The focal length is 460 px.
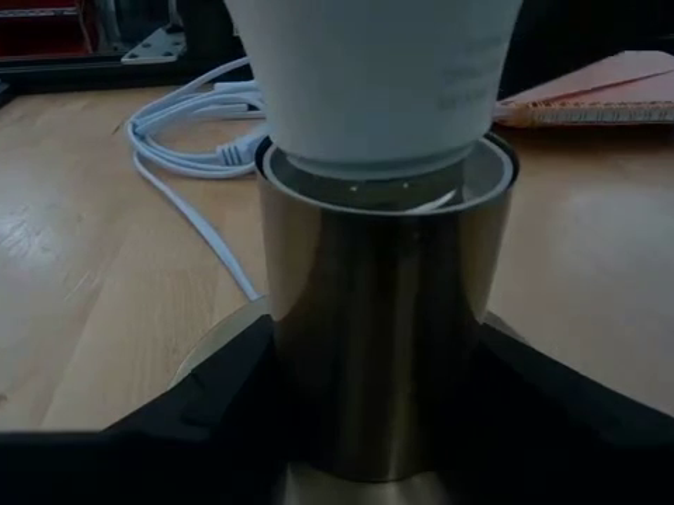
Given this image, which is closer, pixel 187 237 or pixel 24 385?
pixel 24 385

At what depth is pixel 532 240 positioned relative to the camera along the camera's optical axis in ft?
0.669

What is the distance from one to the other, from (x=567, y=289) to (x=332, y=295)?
142 mm

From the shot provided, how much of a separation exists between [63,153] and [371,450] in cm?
30.0

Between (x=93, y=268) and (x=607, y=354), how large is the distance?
0.201 m

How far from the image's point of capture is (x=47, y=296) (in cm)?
17.9

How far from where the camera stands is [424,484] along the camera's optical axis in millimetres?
90

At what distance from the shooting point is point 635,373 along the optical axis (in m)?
0.143

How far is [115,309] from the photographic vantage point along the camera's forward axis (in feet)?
0.566

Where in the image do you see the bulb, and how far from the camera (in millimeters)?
(379, 70), 52 millimeters

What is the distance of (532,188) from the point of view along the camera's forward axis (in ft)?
0.798

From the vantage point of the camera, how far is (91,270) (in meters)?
0.193

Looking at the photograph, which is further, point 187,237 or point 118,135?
point 118,135

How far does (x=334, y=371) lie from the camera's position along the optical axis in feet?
0.248

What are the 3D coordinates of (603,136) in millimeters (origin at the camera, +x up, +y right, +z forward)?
(76, 175, 303)

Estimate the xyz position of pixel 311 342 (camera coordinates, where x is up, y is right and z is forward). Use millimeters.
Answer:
(-15, -4, 75)

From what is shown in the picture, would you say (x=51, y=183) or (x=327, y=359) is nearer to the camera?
(x=327, y=359)

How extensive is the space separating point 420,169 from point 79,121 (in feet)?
1.208
